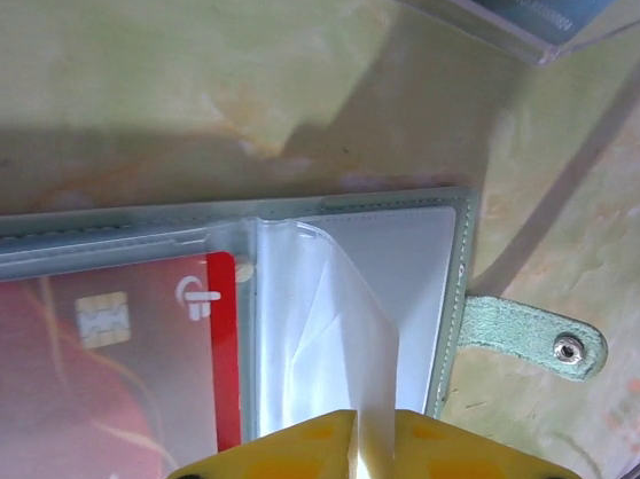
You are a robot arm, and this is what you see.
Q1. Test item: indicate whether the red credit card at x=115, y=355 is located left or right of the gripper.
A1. Left.

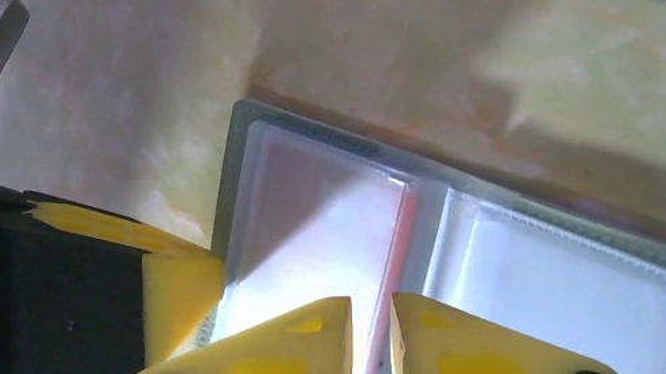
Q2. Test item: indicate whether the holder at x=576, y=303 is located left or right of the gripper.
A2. Right.

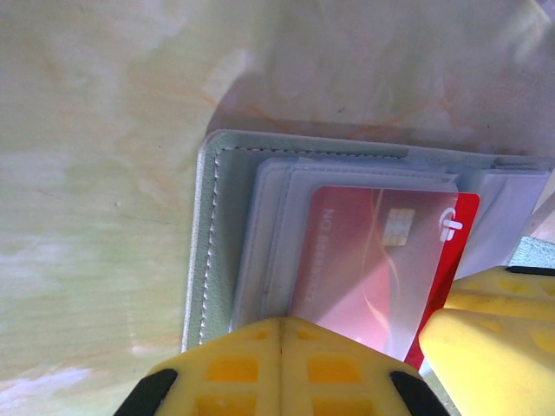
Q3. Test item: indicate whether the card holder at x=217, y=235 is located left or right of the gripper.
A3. Left.

